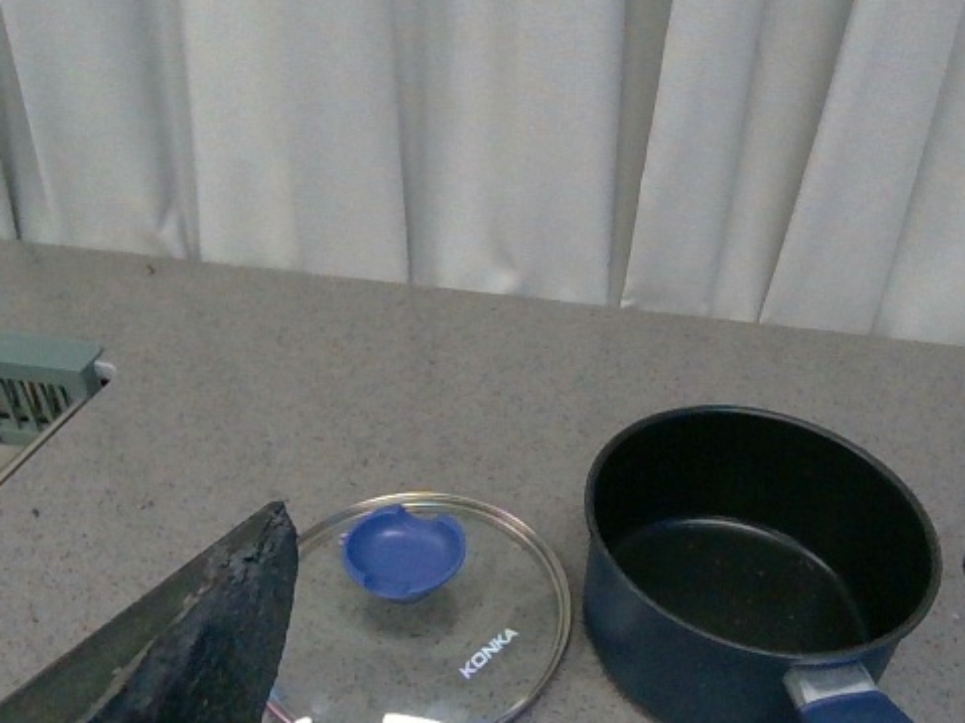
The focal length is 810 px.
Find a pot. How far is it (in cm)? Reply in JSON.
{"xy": [764, 562], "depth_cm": 46.9}
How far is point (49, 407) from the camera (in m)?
0.629
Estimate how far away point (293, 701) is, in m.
0.382
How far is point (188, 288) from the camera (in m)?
0.712
